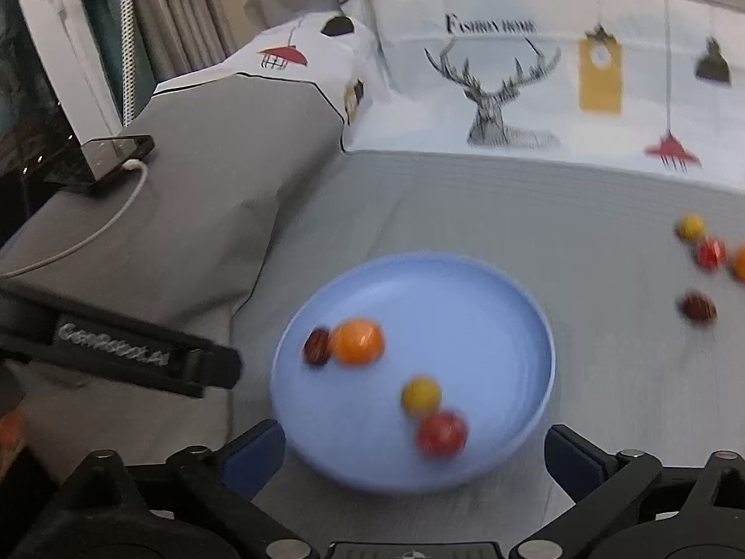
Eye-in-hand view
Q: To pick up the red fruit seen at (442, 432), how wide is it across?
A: Probably around 3.1 cm.
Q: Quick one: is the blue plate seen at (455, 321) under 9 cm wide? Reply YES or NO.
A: NO
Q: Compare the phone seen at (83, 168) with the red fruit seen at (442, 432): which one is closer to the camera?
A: The red fruit is nearer the lens.
